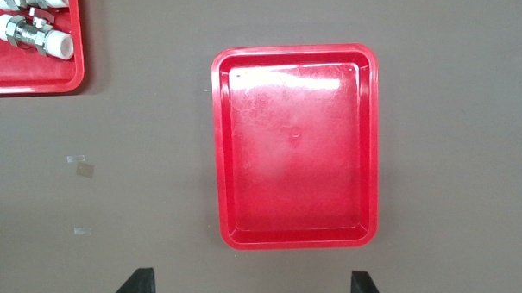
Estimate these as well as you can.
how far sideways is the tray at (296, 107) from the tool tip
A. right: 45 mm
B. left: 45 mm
A
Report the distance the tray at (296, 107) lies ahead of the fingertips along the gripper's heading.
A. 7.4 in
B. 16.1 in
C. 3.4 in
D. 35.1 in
B
